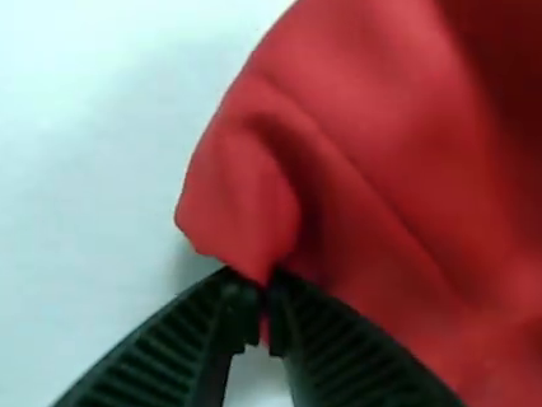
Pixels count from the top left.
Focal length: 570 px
Which is nearest the camera out of the point at (384, 382) and the point at (177, 71)? Answer: The point at (384, 382)
Let me check the distance from the point at (107, 10) to the point at (341, 154). Answer in centimeters. Answer: About 13.9 centimetres
Please report the distance between the lens and the point at (107, 10). Answer in centimeters. Answer: About 22.3 centimetres
Depth reading at the point at (341, 154) (centimeters)? Answer: About 12.6 centimetres
